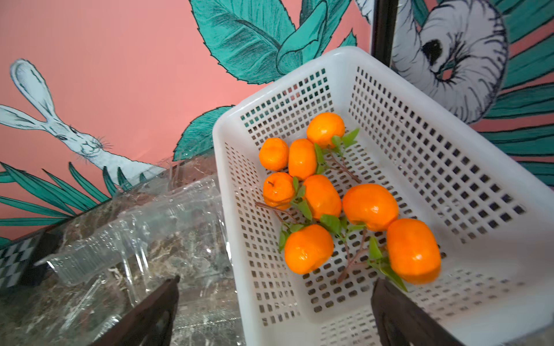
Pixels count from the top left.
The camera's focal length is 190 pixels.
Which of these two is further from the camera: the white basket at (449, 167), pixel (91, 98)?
Ranking the white basket at (449, 167) and pixel (91, 98) by depth, the farther comes out as pixel (91, 98).
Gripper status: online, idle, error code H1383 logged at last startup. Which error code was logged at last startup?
H1383
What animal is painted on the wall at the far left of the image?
a white rabbit
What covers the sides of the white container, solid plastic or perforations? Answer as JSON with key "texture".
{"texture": "perforations"}
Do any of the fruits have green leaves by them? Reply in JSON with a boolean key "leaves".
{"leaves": true}
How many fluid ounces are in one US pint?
One US pint is 16 US fluid ounces.
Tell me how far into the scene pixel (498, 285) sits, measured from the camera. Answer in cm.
The distance from the camera to pixel (498, 285) comes out to 16.1 cm.
